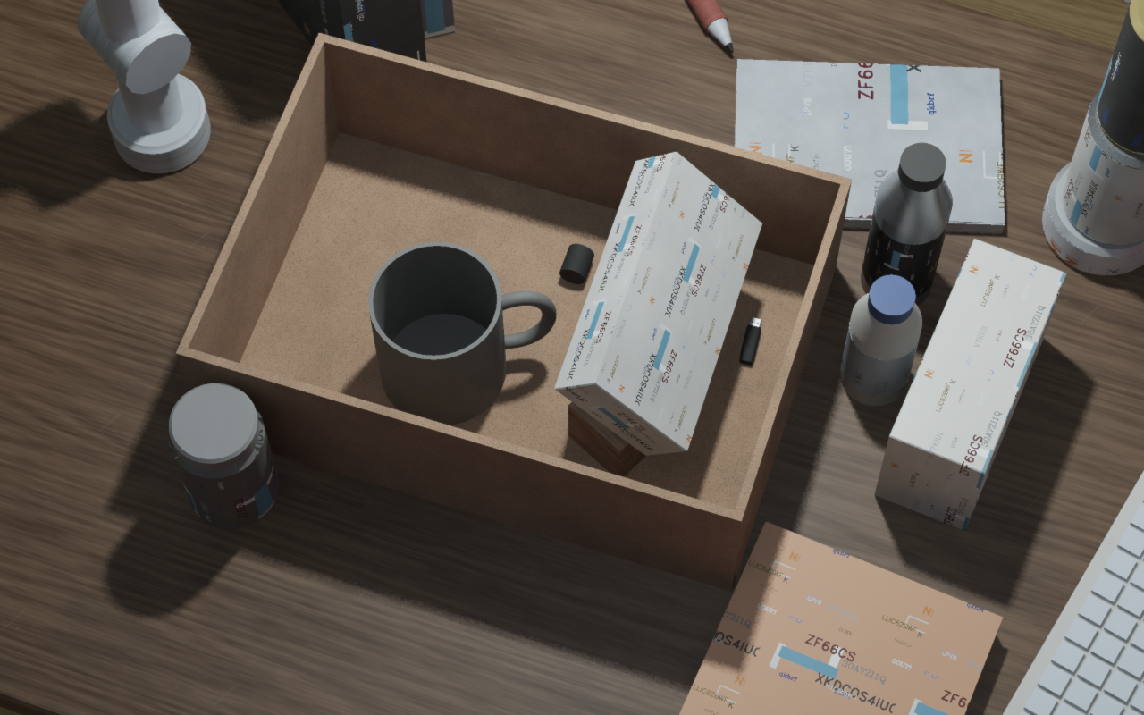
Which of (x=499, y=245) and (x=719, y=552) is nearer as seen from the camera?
(x=719, y=552)

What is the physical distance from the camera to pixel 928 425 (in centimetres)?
161.0

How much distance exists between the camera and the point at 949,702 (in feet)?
5.25

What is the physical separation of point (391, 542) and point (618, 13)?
45.4 cm

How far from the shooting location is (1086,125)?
166.4cm

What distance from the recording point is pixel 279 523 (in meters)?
1.69

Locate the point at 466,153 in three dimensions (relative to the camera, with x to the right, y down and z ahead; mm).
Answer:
(-76, -146, 1789)

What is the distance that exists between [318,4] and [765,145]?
0.34m

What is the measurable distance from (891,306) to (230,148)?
1.676 ft

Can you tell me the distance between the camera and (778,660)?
1615mm

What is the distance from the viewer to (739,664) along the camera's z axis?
1614 millimetres

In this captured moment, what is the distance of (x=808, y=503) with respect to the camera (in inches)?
66.52

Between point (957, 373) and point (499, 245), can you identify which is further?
point (499, 245)

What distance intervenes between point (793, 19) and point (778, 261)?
0.21 metres

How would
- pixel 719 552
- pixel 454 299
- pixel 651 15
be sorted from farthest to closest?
1. pixel 651 15
2. pixel 454 299
3. pixel 719 552

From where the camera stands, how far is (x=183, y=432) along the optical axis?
1.59 m

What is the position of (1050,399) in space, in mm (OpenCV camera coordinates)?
(330, 29, 1723)
